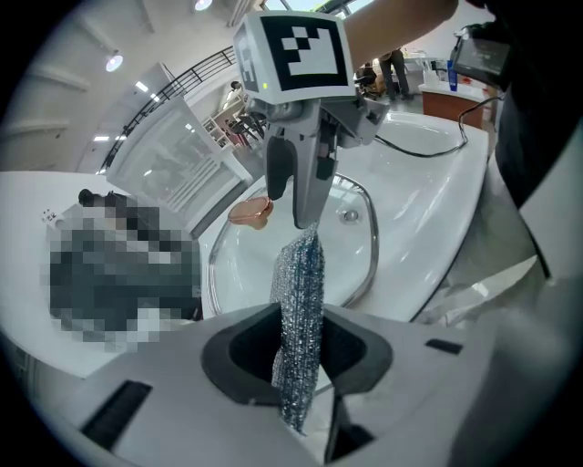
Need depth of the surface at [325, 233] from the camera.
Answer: 32.0cm
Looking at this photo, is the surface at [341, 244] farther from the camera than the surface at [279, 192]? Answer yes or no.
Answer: Yes
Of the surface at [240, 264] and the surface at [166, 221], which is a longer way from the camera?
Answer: The surface at [166, 221]
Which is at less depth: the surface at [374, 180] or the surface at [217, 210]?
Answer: The surface at [374, 180]
